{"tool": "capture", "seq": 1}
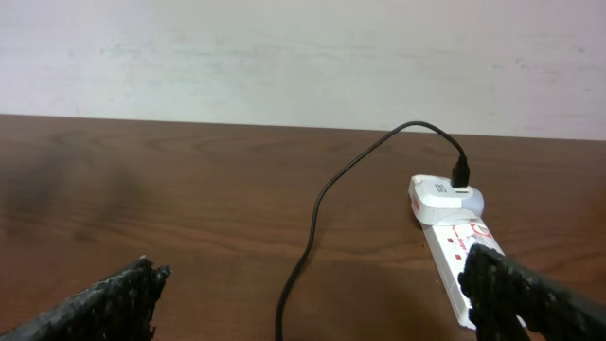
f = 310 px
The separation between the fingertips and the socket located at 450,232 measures 276 mm.
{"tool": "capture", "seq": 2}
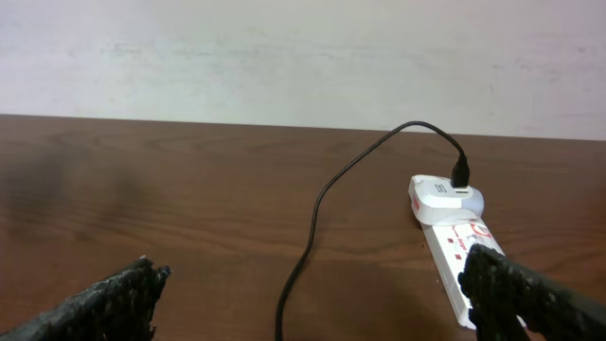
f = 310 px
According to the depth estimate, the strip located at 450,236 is 315 mm from the camera.
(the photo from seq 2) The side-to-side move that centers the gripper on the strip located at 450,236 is 153 mm right.
